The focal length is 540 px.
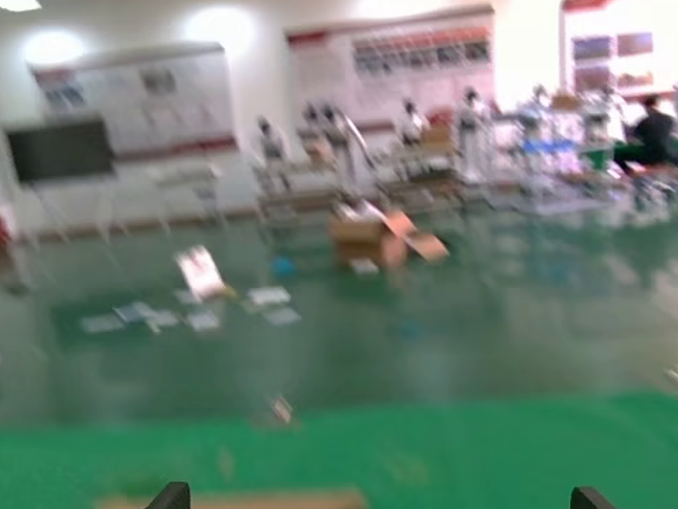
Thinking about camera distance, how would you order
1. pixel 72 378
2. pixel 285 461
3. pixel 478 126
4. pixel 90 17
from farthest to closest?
pixel 90 17, pixel 478 126, pixel 72 378, pixel 285 461

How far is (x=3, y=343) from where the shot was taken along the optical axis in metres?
3.65

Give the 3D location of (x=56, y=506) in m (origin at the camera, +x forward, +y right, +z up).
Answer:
(0.648, -0.348, -0.311)

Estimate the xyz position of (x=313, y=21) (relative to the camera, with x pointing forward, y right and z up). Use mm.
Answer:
(6820, -326, 2946)

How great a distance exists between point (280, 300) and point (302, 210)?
8.986 ft

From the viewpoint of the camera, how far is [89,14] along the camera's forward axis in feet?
22.64

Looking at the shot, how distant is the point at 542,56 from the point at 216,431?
673.0 centimetres

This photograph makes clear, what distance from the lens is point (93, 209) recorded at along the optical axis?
712.5 cm

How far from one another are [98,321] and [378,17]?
16.350 feet

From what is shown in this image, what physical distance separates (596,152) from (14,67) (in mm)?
7222

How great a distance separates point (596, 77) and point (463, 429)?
6505 mm

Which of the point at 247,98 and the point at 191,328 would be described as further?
the point at 247,98

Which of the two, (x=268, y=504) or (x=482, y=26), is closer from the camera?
(x=268, y=504)

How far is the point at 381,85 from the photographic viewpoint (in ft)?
22.50

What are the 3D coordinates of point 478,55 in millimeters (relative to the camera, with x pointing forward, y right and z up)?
(6630, 1723, 2463)

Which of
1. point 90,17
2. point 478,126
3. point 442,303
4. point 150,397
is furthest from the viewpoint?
point 90,17

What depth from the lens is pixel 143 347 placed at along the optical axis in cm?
327.9

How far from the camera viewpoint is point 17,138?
22.935ft

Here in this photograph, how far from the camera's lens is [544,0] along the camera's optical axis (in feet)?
20.70

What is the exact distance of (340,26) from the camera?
267.45 inches

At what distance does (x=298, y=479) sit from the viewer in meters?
0.65

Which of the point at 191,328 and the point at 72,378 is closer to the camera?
the point at 72,378

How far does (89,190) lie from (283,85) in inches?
114.50
